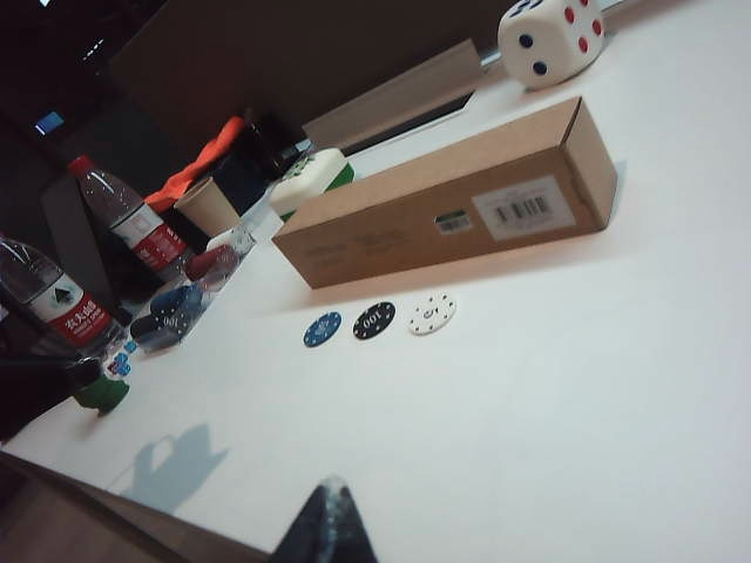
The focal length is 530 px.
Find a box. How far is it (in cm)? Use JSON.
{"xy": [445, 199], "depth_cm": 38.0}
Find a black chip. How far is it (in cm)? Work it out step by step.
Position in the image: (376, 320)
Edges: (357, 338), (391, 303)
Size in the image = √((391 - 357)² + (338 - 303)²) = 49 px
True size ≈ 3.9 cm
Depth = focal length × true size / size in the image = 530 × 3.9 / 49 = 42.2 cm
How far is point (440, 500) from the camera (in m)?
0.257
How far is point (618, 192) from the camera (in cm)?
36.2
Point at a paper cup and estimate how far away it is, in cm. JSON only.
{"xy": [211, 204], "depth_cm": 83.1}
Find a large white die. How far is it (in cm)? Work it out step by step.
Position in the image: (550, 39)
Edges: (498, 44), (603, 44)
Size in the image = 603 - 498 = 105 px
True size ≈ 10.9 cm
Depth = focal length × true size / size in the image = 530 × 10.9 / 105 = 55.0 cm
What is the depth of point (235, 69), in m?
0.979
